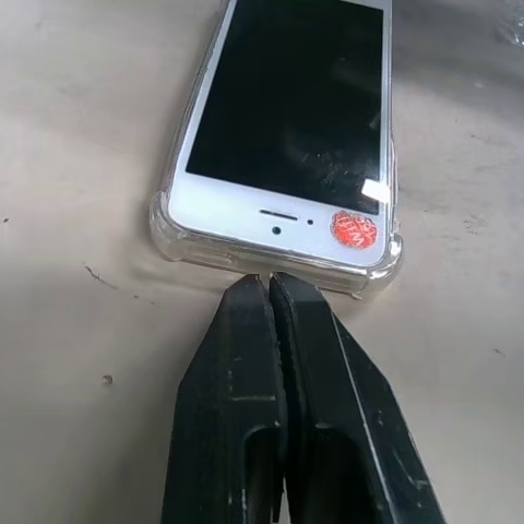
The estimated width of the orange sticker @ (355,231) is 1.1 centimeters.
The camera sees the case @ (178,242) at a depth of 10.4 centimeters.
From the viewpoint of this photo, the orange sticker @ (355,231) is 10.8 centimeters away.
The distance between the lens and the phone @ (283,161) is 11.6 centimeters.
